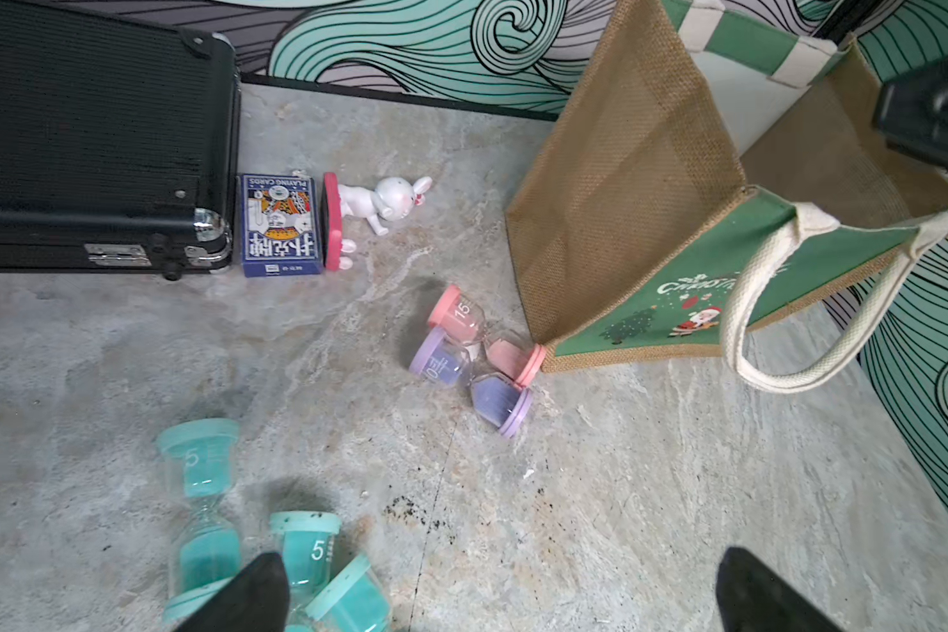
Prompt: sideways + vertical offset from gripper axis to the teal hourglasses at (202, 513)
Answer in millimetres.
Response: left by 193, down by 141

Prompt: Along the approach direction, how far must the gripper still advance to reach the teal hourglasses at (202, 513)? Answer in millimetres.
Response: 133

